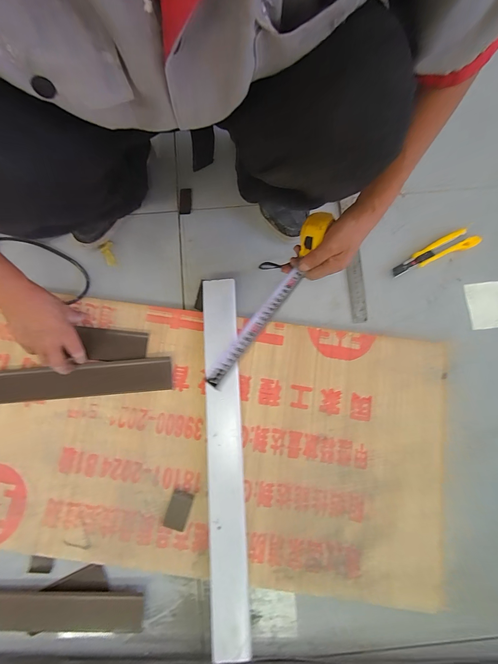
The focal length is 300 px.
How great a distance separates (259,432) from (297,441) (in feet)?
0.227

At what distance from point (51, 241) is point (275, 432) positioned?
21.91 inches

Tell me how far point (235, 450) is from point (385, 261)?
462mm

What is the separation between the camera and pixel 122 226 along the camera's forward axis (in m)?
0.602

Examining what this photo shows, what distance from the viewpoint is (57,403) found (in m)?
0.529

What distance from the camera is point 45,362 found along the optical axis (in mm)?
475

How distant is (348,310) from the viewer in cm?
57.0

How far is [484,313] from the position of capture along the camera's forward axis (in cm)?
60.5

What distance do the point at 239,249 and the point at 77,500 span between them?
0.536 metres

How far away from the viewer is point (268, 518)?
19.82 inches

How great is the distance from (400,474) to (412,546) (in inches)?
4.40

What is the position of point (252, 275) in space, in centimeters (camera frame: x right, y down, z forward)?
(0.7, -11.0, 57.9)

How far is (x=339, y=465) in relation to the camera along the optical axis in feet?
1.706

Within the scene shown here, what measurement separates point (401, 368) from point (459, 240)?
0.289 m

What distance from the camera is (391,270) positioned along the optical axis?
58.5cm

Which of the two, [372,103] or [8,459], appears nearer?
[372,103]

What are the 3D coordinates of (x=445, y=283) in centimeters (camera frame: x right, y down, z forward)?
(39.2, -9.8, 58.9)

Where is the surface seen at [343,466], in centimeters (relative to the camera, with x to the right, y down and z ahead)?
(16.6, 23.7, 51.9)

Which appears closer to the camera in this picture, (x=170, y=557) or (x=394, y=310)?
(x=170, y=557)

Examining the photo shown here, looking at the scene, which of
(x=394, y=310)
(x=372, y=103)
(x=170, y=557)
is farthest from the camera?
(x=394, y=310)

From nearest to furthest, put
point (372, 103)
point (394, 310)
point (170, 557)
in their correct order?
point (372, 103) < point (170, 557) < point (394, 310)

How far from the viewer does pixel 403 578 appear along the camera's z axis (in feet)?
1.589

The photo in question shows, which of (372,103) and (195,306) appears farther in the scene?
(195,306)
